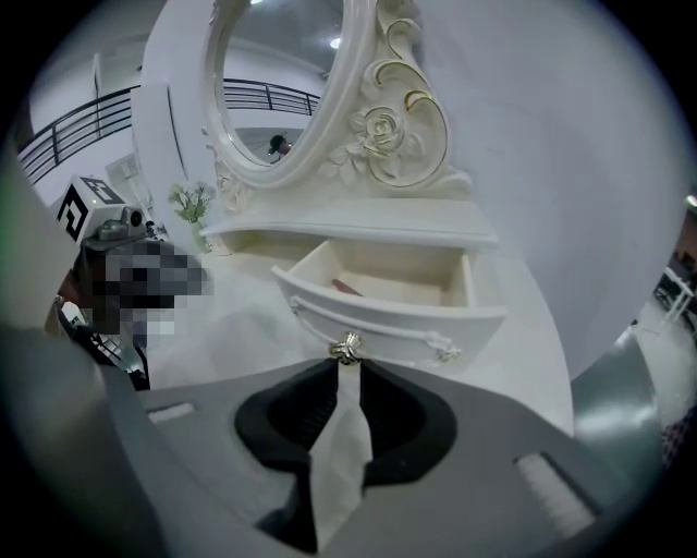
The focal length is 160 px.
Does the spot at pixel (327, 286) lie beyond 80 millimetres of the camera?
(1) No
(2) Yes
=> 2
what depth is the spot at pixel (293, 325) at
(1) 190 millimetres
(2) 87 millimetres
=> 1
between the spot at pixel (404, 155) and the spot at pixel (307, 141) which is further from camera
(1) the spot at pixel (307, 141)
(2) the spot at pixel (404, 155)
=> 1
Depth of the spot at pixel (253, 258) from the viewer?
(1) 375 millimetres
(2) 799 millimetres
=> 1
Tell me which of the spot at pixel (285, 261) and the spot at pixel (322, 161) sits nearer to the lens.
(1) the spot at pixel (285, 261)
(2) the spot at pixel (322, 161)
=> 2
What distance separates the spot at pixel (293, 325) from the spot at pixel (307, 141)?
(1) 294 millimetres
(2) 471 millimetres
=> 1
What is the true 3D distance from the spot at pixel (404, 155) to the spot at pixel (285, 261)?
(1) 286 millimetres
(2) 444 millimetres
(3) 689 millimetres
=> 1
